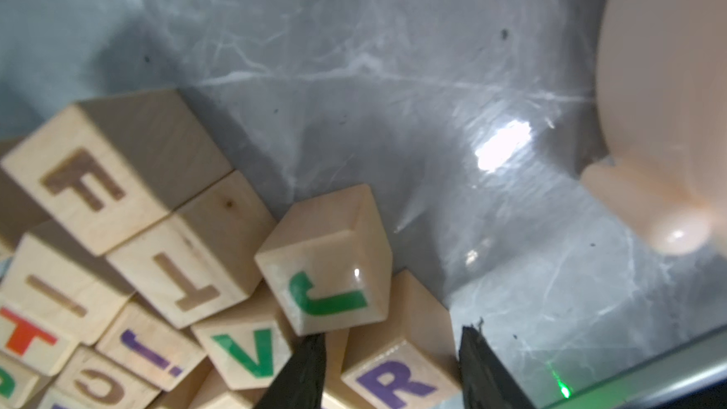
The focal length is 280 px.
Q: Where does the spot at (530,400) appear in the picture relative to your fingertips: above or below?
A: below
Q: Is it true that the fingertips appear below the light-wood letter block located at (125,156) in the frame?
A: yes
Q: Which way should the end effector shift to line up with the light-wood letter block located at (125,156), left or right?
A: left
